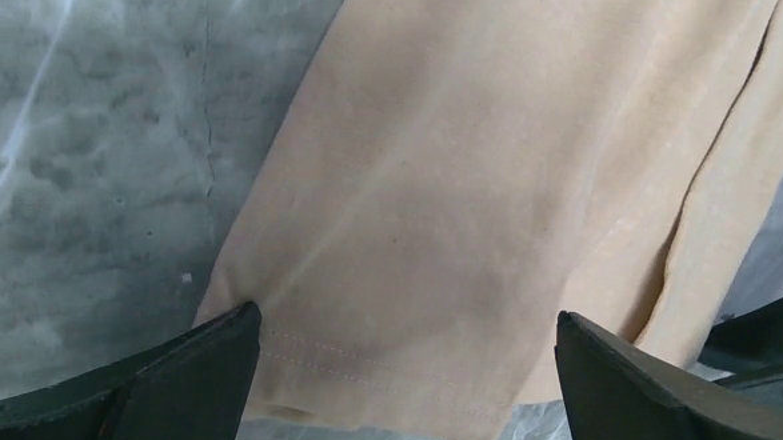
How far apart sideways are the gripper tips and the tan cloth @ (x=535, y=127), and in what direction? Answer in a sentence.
I need to move sideways to line up with the tan cloth @ (x=535, y=127), and the move is 4.3 cm right.
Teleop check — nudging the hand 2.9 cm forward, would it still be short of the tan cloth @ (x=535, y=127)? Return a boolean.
true
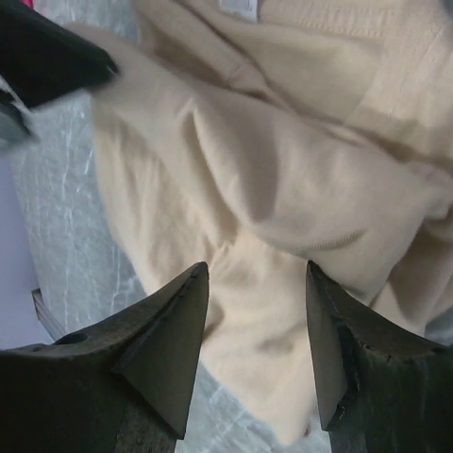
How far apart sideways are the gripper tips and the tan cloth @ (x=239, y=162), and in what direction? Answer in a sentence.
I need to move sideways to line up with the tan cloth @ (x=239, y=162), and the move is 0.7 cm left.
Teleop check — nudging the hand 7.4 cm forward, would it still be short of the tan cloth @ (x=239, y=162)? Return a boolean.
false
